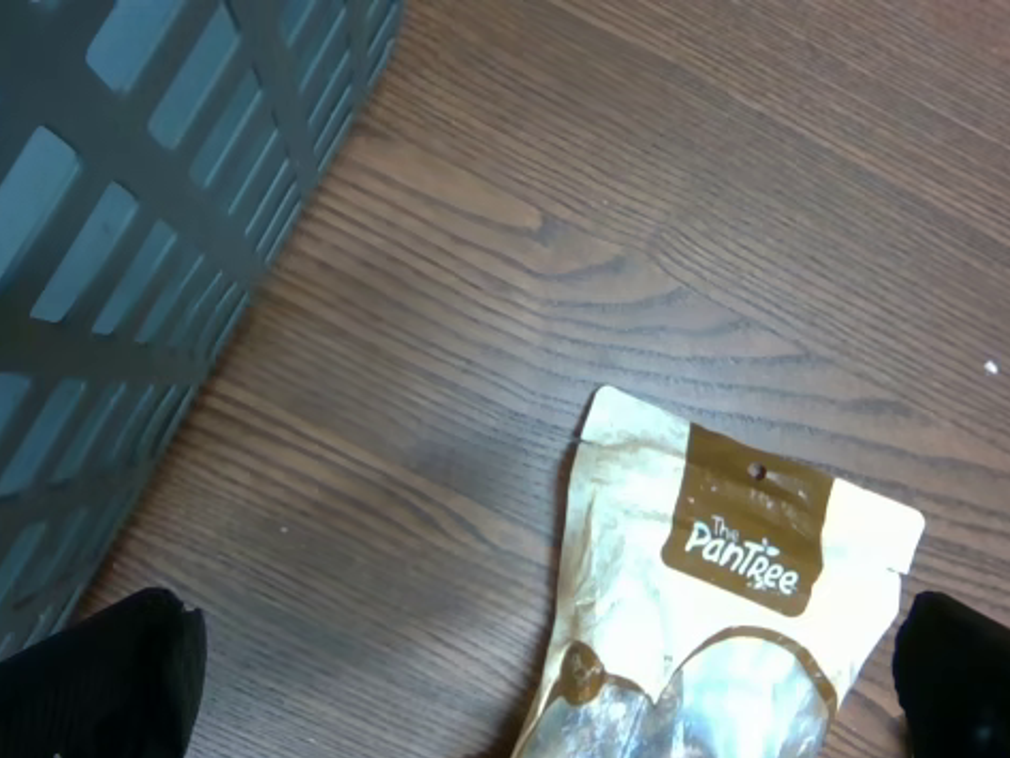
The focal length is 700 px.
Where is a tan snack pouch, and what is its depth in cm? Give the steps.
Location: (739, 556)
Edge pixels: (560, 576), (858, 667)
Size in pixels = √((858 - 560)² + (667 - 576)²) = 312 px
Actual size ≈ 13.2 cm
Distance = focal length × actual size / size in pixels = 700 × 13.2 / 312 = 29.6 cm
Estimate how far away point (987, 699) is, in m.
0.07
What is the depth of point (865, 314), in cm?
31.4
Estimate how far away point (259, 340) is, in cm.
28.1
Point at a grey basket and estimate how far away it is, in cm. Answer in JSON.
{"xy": [88, 141], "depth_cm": 11.2}
